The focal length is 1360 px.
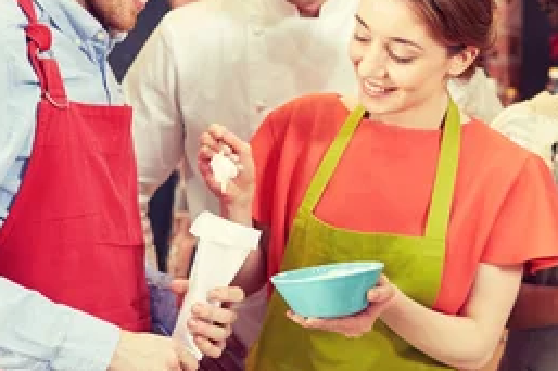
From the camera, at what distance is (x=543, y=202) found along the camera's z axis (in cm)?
194

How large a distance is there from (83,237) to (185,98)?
2.45ft

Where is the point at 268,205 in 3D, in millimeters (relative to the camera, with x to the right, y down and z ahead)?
(-16, 29, 2058)

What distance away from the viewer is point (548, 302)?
208 cm

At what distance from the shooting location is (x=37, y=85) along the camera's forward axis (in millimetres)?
1730

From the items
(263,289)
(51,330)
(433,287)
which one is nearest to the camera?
(51,330)

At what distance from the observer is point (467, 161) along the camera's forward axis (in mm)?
1968

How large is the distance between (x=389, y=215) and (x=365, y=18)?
0.93 feet

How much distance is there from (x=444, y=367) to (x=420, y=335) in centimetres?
12

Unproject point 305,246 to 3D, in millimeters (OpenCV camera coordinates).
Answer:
(38, 87, 1952)

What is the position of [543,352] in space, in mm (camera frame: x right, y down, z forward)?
(422, 266, 2161)

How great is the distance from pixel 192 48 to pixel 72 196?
779 mm

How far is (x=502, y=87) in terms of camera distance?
4.17 metres

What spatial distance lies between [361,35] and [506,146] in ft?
0.92

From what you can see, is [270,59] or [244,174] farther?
[270,59]

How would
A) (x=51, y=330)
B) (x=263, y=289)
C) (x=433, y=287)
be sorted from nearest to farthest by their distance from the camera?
(x=51, y=330), (x=433, y=287), (x=263, y=289)

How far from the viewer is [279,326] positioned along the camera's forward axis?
198 centimetres

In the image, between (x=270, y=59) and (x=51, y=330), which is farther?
(x=270, y=59)

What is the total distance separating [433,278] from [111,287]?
0.45 metres

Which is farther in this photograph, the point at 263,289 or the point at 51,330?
the point at 263,289

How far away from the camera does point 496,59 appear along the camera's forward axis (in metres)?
4.18

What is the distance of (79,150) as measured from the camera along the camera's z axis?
1.75 metres

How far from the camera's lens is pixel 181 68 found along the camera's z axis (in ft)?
8.07
